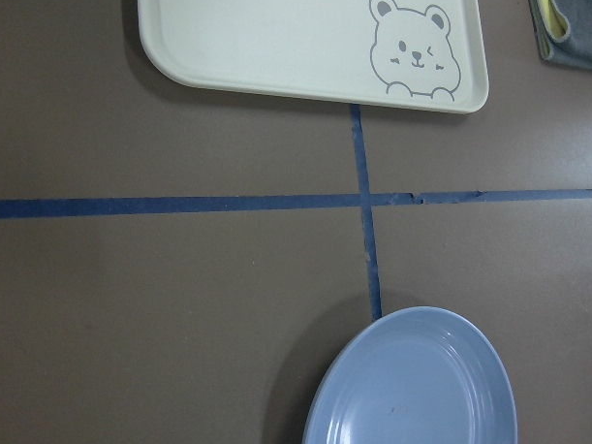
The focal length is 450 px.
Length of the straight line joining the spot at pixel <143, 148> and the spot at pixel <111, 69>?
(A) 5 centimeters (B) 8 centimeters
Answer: A
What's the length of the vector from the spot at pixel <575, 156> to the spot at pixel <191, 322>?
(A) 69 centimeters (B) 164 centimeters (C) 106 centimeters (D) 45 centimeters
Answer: D
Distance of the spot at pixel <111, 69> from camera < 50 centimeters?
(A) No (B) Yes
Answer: B
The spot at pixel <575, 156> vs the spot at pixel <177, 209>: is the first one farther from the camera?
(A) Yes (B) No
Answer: A
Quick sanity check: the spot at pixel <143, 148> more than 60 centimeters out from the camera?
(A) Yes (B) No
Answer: B
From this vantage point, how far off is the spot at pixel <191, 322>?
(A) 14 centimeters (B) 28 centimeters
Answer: B
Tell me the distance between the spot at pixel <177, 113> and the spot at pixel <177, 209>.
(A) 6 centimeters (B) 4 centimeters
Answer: A
